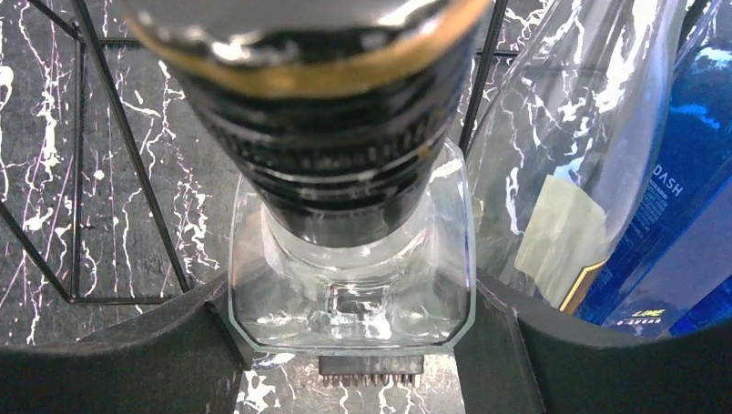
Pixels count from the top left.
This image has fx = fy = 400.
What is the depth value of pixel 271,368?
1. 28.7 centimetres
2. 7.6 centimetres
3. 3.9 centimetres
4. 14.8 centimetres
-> 1
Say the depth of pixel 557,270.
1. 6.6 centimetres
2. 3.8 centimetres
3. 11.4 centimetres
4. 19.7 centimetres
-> 4
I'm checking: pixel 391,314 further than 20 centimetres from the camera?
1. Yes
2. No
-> 2
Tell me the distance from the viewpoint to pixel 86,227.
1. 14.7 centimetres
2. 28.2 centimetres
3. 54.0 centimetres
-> 2
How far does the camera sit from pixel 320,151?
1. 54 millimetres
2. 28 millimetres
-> 1
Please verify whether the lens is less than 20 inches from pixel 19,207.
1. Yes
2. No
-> 1
